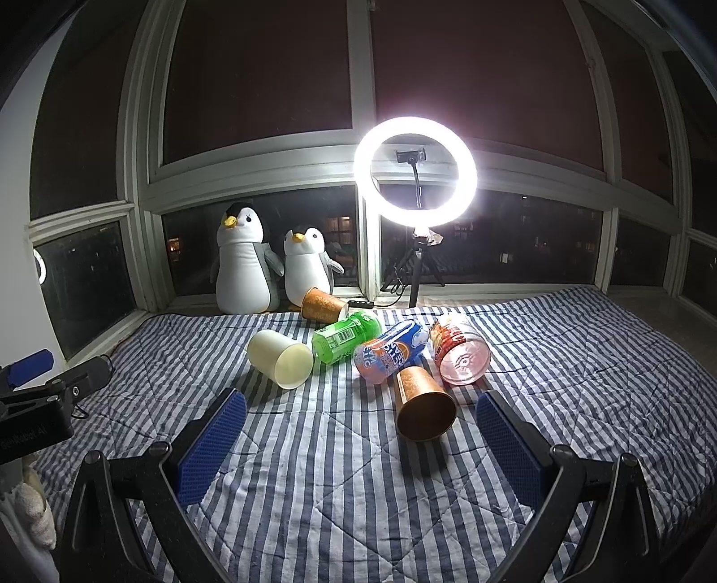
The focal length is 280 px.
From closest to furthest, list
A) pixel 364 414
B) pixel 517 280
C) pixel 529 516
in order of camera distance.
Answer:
pixel 529 516
pixel 364 414
pixel 517 280

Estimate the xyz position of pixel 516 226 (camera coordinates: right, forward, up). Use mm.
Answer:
(489, 737, 264)

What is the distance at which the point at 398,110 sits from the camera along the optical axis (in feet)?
1.927

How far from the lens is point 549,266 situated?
0.785 meters

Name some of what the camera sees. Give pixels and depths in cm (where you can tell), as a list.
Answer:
- red-labelled clear bottle [459,354]
- cream plastic cup [280,357]: 38.8 cm
- green bottle [347,337]: 47.5 cm
- copper-coloured paper cup [424,403]
- glowing ring light [414,170]
- blue-and-orange bottle [390,352]: 41.2 cm

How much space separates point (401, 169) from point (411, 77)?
11.59 inches

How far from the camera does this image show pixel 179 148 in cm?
60.1

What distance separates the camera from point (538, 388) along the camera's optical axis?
368 millimetres

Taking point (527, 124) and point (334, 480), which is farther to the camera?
point (527, 124)

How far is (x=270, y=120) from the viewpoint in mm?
591

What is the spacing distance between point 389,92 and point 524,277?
70.8 centimetres

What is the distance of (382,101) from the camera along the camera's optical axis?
57.6cm

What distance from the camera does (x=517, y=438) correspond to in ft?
0.245

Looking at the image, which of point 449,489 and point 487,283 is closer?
point 449,489

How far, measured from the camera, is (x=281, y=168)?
24.61 inches

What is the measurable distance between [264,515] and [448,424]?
0.784 feet

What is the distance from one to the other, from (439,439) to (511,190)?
713 millimetres

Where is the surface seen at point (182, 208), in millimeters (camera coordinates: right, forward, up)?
(-550, 689, 320)
